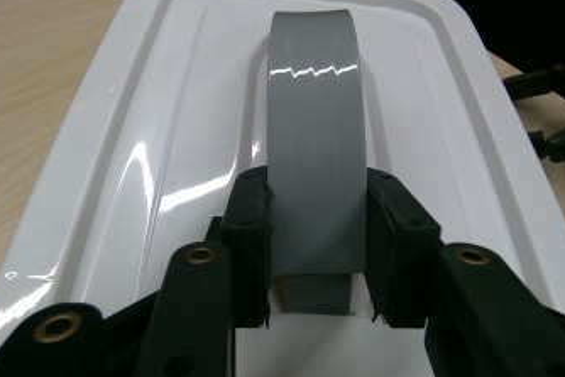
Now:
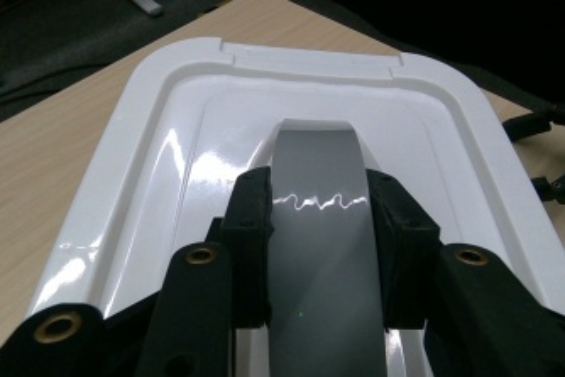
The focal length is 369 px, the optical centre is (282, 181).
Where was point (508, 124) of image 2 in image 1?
[507, 81]
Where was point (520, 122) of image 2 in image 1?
[520, 80]
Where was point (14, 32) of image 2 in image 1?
out of view
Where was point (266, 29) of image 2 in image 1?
out of view
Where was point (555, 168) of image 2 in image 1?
[548, 134]
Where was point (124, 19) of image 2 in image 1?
out of view
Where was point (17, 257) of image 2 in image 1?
out of view
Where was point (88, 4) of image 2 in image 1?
out of view
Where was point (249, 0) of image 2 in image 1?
out of view
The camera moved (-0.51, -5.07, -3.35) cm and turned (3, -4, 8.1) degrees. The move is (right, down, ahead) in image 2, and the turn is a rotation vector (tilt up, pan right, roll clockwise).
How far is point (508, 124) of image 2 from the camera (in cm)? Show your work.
Same point in image 1: (507, 81)
Lens distortion: small
Corrected for the turn = (507, 81) rotated by (-3, 4, -8.1) degrees = (524, 64)
Disparity in y = 64 - 124 = -60 px
Pixels from centre = 64 - 181 = -117 px
Depth = (focal length * move down - pixels from centre * move ahead) / disparity = (369 * (-5.07) - (-117) * (-3.35)) / (-60) = (-1870.83 - 391.95) / (-60) = -2262.78 / (-60) = 37.7 cm
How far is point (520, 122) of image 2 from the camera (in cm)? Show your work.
Same point in image 1: (520, 80)
Lens distortion: small
Corrected for the turn = (520, 80) rotated by (-3, 4, -8.1) degrees = (538, 61)
Disparity in y = 61 - 122 = -61 px
Pixels from centre = 61 - 181 = -120 px
Depth = (focal length * move down - pixels from centre * move ahead) / disparity = (369 * (-5.07) - (-120) * (-3.35)) / (-61) = (-1870.83 - 402) / (-61) = -2272.83 / (-61) = 37.3 cm
